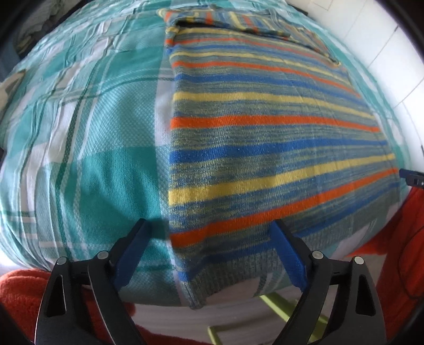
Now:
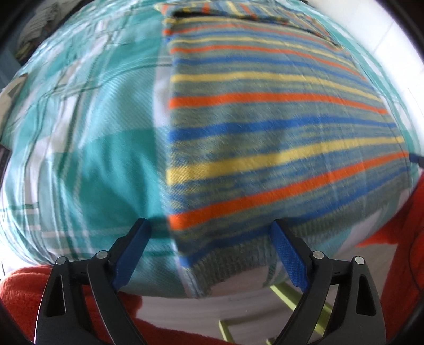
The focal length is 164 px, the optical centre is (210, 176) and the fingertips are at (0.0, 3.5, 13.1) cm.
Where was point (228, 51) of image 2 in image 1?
[229, 68]
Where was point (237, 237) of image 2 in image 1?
[231, 254]
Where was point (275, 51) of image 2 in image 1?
[275, 69]
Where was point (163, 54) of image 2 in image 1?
[165, 66]
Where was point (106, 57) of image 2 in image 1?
[107, 63]
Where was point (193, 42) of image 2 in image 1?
[195, 55]
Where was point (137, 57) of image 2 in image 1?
[139, 67]
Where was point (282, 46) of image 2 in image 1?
[281, 63]
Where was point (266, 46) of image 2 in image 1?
[266, 64]
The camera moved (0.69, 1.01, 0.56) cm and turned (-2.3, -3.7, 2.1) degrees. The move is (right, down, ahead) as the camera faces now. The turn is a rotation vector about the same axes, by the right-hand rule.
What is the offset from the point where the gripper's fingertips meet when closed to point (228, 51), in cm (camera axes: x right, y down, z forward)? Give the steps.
Match in image 1: (229, 68)
Lens distortion: too large to triangulate
Depth by eye ≈ 13.7 cm
Right of the camera ≈ 2.0 cm
Down from the camera ≈ -13.4 cm
From the fingertips = (right, down, depth) - fingertips = (2.0, -13.4, 13.7) - (0.0, 3.5, 13.1) = (2.0, -16.9, 0.6) cm
Is that point where the fingertips would close? no
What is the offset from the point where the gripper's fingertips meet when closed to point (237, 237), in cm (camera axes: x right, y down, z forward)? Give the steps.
Match in image 1: (231, 254)
Lens distortion: small
Without the rotation = (231, 254) rotated by (2.3, 3.7, -2.1) degrees = (244, 246)
Parallax in y = 246 - 237 = 9 px, too small to triangulate
Depth by eye ≈ 10.7 cm
Right of the camera ≈ 1.9 cm
Down from the camera ≈ 4.2 cm
From the fingertips = (right, down, depth) - fingertips = (1.9, 4.2, 10.7) - (0.0, 3.5, 13.1) = (1.9, 0.7, -2.4) cm
Is that point where the fingertips would close? yes
